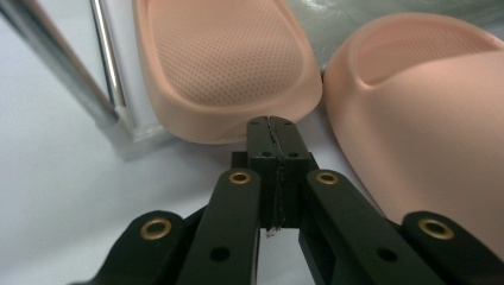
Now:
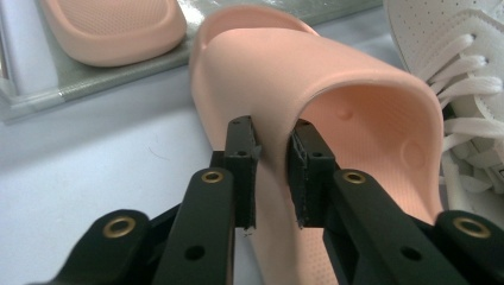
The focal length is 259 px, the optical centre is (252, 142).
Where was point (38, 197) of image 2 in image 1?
hidden
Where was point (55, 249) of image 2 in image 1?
out of view
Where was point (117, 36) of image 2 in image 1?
[252, 56]
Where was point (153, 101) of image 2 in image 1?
hidden
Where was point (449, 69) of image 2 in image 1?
out of view
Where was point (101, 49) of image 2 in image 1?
[233, 72]
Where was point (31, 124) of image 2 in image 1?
[150, 160]
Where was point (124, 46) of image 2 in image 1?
[258, 69]
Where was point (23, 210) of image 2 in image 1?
hidden
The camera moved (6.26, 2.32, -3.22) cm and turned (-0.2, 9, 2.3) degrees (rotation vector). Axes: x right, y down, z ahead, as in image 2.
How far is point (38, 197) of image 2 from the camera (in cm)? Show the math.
Match in image 1: hidden, so can't triangulate
Estimated depth ≈ 13.8 cm
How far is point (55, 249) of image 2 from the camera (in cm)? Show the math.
Match in image 1: out of view, so can't triangulate
Estimated depth ≈ 12.7 cm
